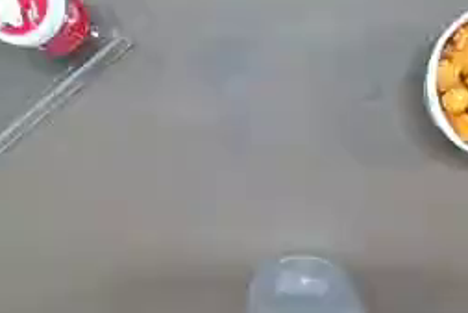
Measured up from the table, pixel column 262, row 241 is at 0.0 centimetres.
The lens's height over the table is 59.5 centimetres.
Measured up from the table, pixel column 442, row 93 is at 5.7 centimetres.
